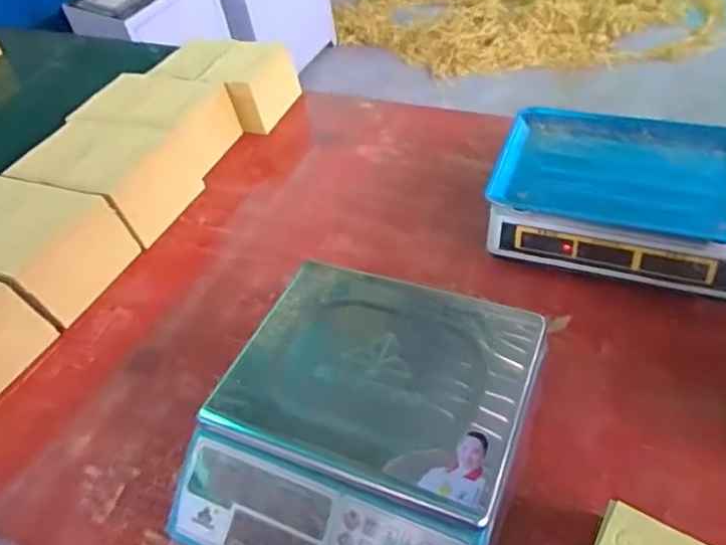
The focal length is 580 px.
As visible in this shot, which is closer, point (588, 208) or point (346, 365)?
point (346, 365)

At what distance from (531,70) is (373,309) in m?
2.284

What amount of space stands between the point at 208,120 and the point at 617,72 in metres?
2.145

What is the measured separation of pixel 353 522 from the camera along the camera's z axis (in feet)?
1.737

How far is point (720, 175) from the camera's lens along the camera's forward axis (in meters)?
0.709

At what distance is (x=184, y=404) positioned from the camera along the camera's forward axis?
2.421ft

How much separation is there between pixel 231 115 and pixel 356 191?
11.58 inches

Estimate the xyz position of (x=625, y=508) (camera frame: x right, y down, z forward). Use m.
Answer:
(0.227, 0.201, 0.505)

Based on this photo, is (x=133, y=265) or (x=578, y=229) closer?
(x=578, y=229)

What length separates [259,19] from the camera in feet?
8.050

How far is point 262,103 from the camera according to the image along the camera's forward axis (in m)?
1.103

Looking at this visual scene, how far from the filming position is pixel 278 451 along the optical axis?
571mm

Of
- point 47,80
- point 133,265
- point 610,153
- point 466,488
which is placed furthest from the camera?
point 47,80

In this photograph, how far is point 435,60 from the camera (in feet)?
8.933

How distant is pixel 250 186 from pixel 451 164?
0.349 m

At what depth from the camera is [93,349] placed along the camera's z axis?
814 millimetres

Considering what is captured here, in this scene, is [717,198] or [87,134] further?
[87,134]

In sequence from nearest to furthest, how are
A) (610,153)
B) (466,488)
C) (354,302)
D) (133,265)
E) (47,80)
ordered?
(466,488) < (354,302) < (610,153) < (133,265) < (47,80)

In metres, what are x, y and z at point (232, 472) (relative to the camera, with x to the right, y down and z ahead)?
(-0.122, 0.186, 0.580)

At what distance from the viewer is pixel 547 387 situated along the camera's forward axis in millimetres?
649

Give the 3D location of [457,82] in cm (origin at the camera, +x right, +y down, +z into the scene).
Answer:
(44.1, -88.7, 261.8)

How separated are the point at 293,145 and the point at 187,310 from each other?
39.6 centimetres

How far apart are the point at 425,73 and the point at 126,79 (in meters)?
1.862
